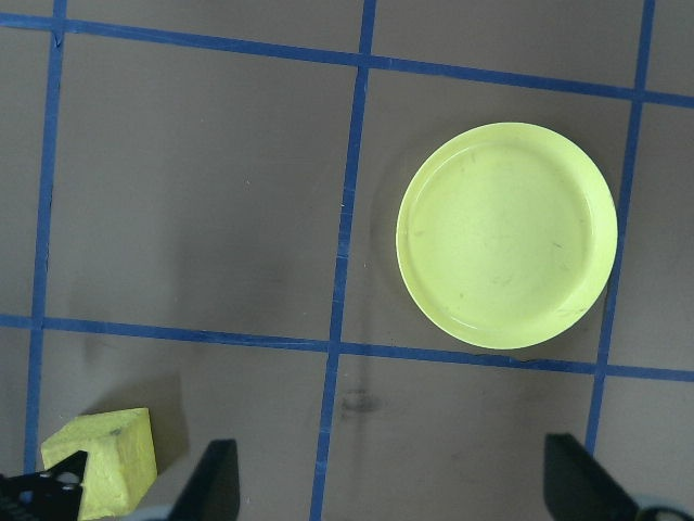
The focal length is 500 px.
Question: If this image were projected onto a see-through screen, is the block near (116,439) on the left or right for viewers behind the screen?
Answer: right

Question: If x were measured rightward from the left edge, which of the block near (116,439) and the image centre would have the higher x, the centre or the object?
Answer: the centre

